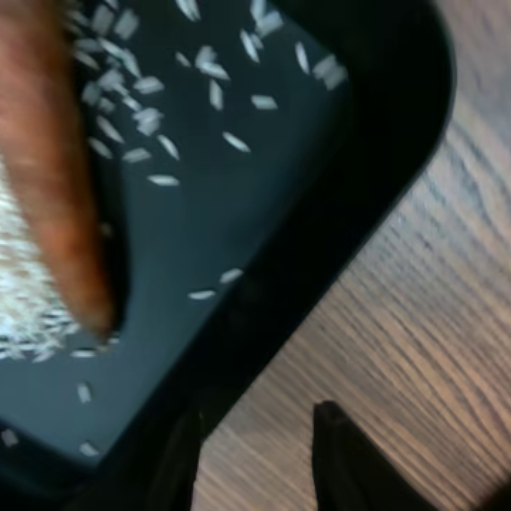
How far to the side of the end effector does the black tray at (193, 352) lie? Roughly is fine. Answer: left by 2 centimeters
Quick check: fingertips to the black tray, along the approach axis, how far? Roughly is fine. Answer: 4 centimeters
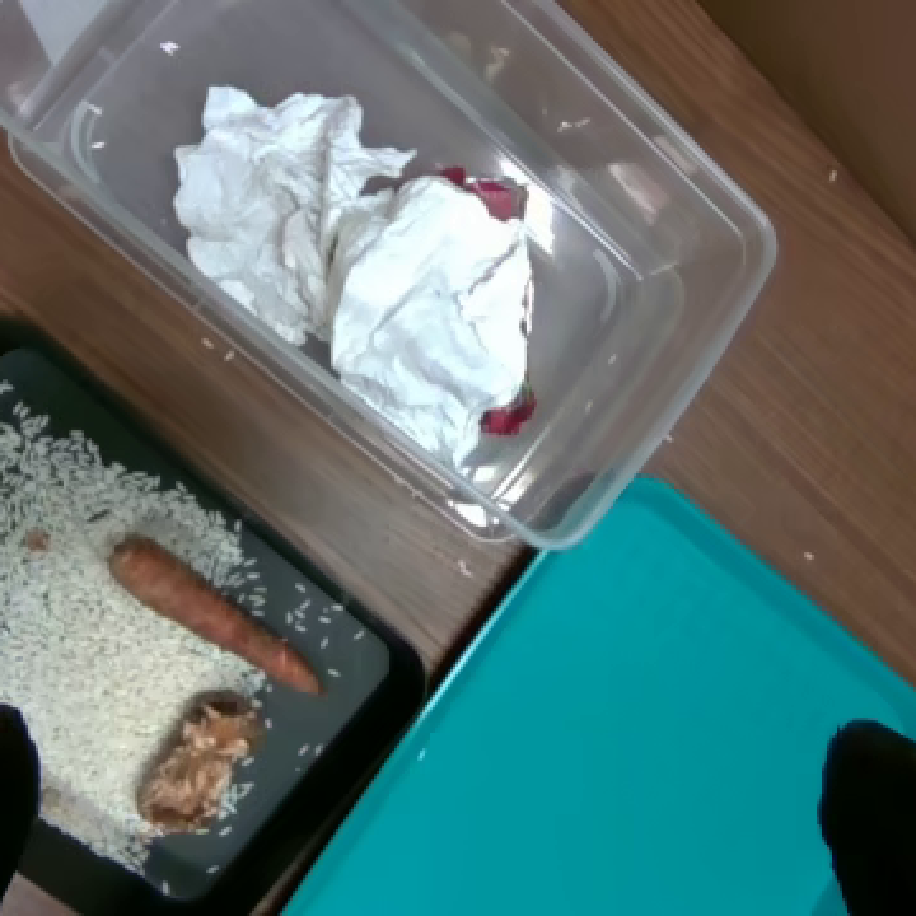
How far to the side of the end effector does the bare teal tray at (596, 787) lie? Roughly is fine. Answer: right by 9 centimeters
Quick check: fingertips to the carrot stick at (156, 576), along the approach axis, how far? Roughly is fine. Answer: 25 centimeters
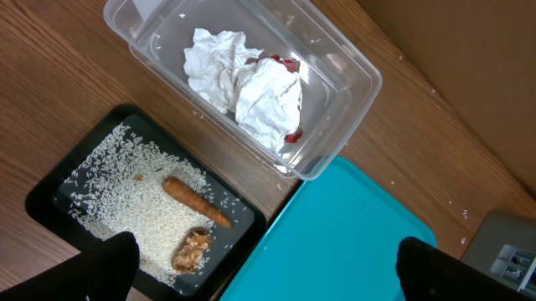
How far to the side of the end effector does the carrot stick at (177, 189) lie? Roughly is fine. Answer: left by 13 centimeters
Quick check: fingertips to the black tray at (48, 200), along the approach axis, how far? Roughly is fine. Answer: 23 centimeters
